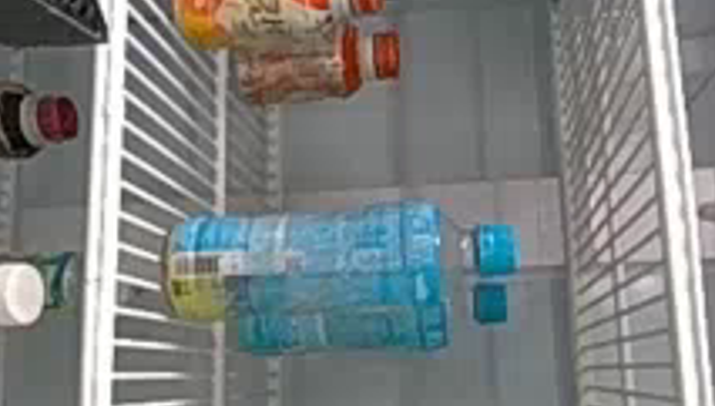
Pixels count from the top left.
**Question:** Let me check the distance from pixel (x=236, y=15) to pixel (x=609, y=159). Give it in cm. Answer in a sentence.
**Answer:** The distance of pixel (x=236, y=15) from pixel (x=609, y=159) is about 26.0 centimeters.

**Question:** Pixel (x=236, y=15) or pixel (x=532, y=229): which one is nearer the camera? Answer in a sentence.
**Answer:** Of pixel (x=236, y=15) and pixel (x=532, y=229), nearest the camera position is pixel (x=236, y=15).

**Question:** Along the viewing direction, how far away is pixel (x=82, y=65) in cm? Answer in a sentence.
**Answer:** Pixel (x=82, y=65) has a depth from the camera of 78.0 centimeters.

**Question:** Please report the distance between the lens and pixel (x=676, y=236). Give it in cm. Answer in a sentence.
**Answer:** From where the picture was taken, pixel (x=676, y=236) is about 33.3 centimeters away.

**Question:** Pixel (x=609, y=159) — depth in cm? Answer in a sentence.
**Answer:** Along the camera's viewing axis, pixel (x=609, y=159) is 48.5 centimeters out.

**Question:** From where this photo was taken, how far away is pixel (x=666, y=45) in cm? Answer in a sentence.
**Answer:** From where the picture was taken, pixel (x=666, y=45) is about 35.5 centimeters away.

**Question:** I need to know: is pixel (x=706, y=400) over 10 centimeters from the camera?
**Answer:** yep

